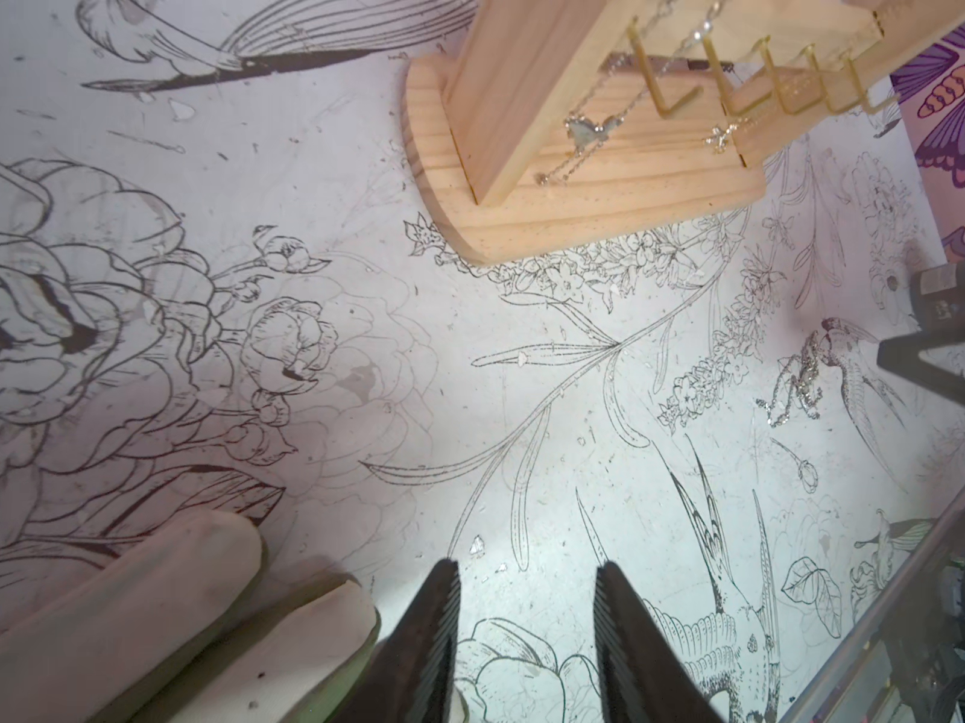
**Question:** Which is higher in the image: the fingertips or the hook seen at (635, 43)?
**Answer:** The hook seen at (635, 43) is higher in the image.

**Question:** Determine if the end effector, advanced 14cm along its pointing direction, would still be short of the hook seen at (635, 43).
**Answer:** no

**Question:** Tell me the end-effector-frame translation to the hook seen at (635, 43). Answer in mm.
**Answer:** You'd move 32mm to the right, 111mm up and 86mm forward.

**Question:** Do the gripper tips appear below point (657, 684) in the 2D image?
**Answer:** No.

